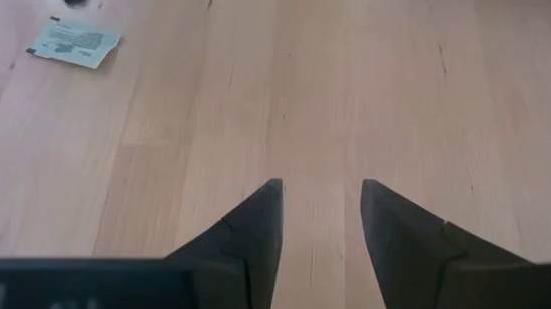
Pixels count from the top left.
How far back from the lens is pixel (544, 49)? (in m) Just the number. 0.208
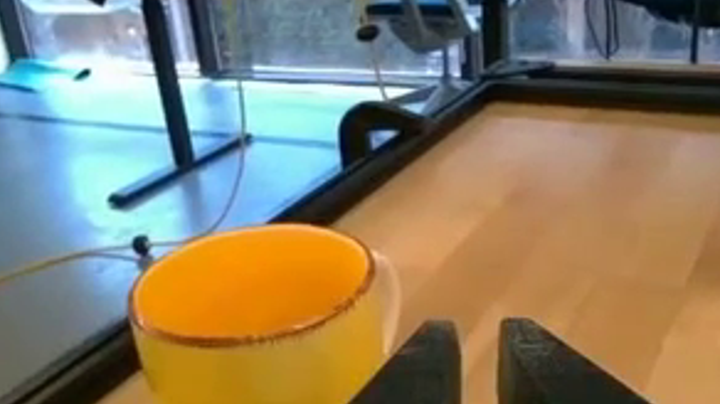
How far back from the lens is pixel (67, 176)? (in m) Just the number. 2.828
